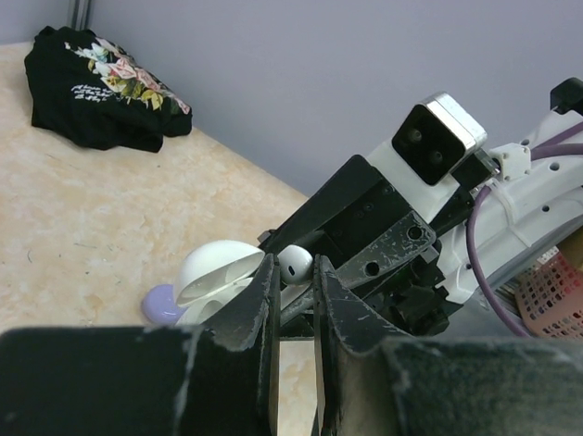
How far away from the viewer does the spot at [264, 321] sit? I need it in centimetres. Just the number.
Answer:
8.3
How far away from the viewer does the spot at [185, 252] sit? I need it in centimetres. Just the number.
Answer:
49.3
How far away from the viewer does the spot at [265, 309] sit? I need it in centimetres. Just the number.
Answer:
9.0
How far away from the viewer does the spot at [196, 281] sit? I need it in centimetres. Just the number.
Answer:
14.5
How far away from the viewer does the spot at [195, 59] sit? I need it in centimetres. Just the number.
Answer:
71.6
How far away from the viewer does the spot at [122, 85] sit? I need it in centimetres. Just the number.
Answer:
59.5
